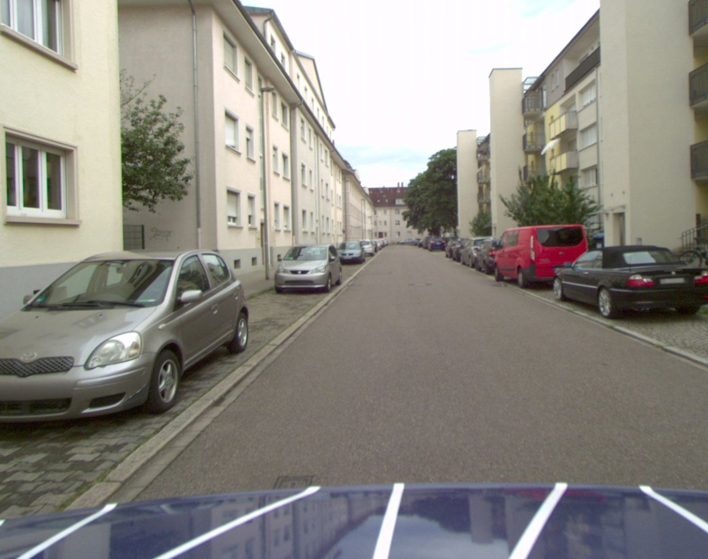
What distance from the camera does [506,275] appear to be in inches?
637

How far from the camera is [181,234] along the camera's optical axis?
1795 centimetres

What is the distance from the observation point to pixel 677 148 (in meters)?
16.9

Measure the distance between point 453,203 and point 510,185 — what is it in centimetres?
3547

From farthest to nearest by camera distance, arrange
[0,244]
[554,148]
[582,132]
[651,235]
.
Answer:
[554,148] > [582,132] > [651,235] > [0,244]

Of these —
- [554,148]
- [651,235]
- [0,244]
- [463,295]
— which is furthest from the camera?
[554,148]

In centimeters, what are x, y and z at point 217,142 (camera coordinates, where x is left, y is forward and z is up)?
(487, 1771, 501)

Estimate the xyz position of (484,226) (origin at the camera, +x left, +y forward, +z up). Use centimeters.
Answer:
(-1441, 5082, 580)

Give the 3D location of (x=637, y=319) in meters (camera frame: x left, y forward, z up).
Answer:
(-5.61, 9.04, -0.80)

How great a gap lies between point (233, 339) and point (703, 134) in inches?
821

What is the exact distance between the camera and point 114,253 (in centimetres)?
1132

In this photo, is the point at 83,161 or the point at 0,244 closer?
the point at 0,244

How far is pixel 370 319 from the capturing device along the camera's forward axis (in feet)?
33.0

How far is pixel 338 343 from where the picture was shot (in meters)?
8.00

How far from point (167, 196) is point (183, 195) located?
588mm

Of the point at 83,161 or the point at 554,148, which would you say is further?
the point at 554,148

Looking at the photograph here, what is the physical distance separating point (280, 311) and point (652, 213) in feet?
48.0

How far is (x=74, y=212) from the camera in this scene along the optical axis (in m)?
9.96

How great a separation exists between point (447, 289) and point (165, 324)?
36.4 ft

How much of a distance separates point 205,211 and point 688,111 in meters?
18.5

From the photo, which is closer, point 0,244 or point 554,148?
point 0,244

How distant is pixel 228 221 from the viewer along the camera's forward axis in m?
18.8

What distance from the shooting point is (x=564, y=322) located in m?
9.18
